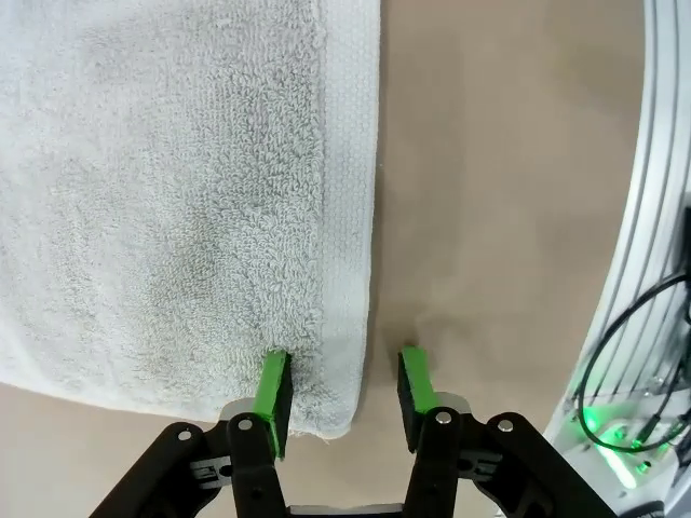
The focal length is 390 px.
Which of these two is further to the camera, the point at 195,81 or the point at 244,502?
the point at 195,81

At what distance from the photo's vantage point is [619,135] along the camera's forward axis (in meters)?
0.115

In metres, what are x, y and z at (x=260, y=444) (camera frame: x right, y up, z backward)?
(-0.022, -0.046, -0.094)

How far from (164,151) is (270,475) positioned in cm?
10.6

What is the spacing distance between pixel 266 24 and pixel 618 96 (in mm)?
126

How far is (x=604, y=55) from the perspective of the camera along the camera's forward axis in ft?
0.340

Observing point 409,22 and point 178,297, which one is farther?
point 178,297

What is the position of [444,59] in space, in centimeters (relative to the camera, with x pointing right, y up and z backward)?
(3.2, 6.5, -10.9)

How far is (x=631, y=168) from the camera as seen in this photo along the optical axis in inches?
4.72

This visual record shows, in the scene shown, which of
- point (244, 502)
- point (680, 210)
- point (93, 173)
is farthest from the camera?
point (680, 210)

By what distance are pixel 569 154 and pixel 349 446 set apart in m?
0.156

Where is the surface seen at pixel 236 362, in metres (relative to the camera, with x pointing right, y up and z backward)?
(-0.044, -0.039, -0.153)

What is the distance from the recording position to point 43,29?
9.7 centimetres

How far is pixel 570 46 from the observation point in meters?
0.104

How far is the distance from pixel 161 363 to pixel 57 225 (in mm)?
74

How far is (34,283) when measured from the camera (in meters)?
0.140

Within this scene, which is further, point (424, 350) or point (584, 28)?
point (424, 350)

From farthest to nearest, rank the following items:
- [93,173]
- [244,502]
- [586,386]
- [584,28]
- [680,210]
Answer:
[586,386], [680,210], [93,173], [584,28], [244,502]

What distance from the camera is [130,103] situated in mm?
113

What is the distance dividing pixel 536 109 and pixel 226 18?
0.106 metres

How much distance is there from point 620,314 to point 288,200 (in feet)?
1.125

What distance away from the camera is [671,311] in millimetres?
306

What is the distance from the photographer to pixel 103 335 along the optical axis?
0.150 metres
